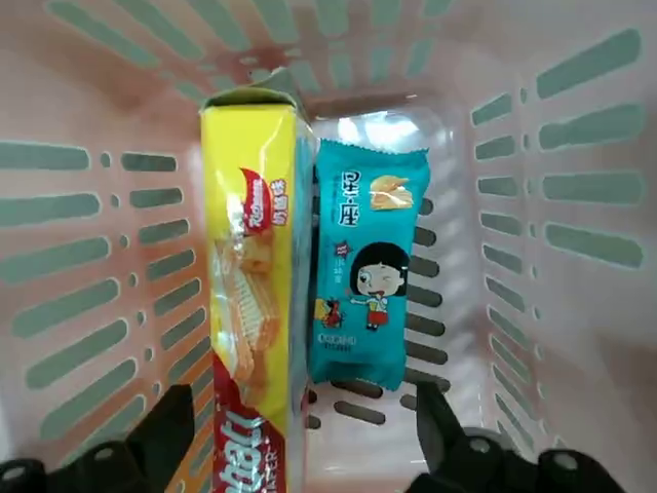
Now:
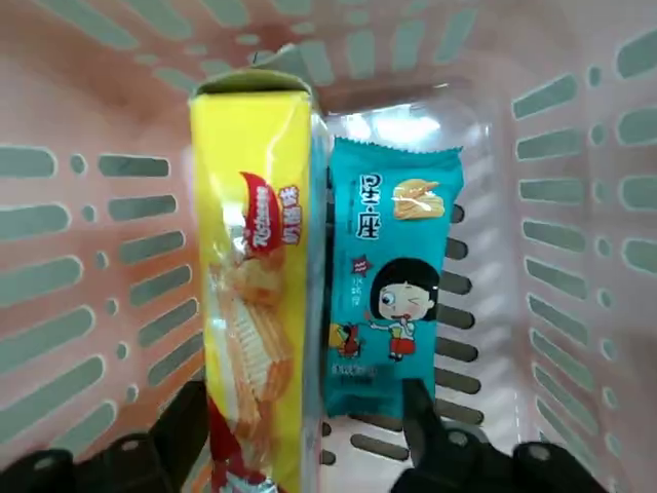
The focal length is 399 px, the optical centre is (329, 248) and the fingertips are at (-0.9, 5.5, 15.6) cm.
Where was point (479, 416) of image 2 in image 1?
[446, 385]
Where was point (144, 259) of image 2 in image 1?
[158, 242]
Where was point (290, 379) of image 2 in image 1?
[278, 333]
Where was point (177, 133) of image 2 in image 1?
[183, 134]
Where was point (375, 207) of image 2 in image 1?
[354, 199]
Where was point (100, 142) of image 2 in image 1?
[122, 141]
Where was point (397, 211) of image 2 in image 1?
[373, 202]
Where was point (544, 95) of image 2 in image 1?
[492, 107]
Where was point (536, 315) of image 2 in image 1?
[491, 293]
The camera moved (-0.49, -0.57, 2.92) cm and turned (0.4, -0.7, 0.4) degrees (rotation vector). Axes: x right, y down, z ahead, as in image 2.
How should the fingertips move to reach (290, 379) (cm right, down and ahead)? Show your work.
In image 1: (278, 333)
Lens distortion: small
Corrected for the turn = (278, 333) rotated by (-0.4, 0.7, -0.4) degrees = (283, 336)
Disparity in y = 336 - 379 = -43 px
Pixels from centre = 336 - 248 = 88 px
Depth = (focal length * move down - pixels from centre * move ahead) / disparity = (399 * (-0.57) - 88 * 2.92) / (-43) = (-227.43 - 256.96) / (-43) = -484.39 / (-43) = 11.3 cm
Right of the camera = (x - centre x) * depth / focal length = (290 - 329) * 11.3 / 399 = -1.1 cm
Down from the camera = (y - centre y) * depth / focal length = (379 - 248) * 11.3 / 399 = 3.7 cm
From the fingertips = (right, down, depth) - fingertips = (-1.1, 3.7, 11.3) - (-0.9, 5.5, 15.6) = (-0.2, -1.8, -4.3) cm
If I closed now, would that point be between the fingertips? no
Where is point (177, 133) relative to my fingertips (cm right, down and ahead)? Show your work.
In image 1: (183, 134)
Lens distortion: small
Corrected for the turn = (183, 134) rotated by (-0.4, 0.7, -0.4) degrees = (188, 138)
Disparity in x = 188 - 177 = 11 px
Pixels from centre = 188 - 329 = -141 px
Depth = (focal length * move right - pixels from centre * move ahead) / disparity = (399 * (-0.49) - (-141) * 2.92) / 11 = (-195.51 - (-411.72)) / 11 = 216.21 / 11 = 19.7 cm
Right of the camera = (x - centre x) * depth / focal length = (177 - 329) * 19.7 / 399 = -7.5 cm
Down from the camera = (y - centre y) * depth / focal length = (133 - 248) * 19.7 / 399 = -5.7 cm
From the fingertips = (right, down, depth) - fingertips = (-7.5, -5.7, 19.7) - (-0.9, 5.5, 15.6) = (-6.6, -11.2, 4.1) cm
If I closed now, would that point be between the fingertips? no
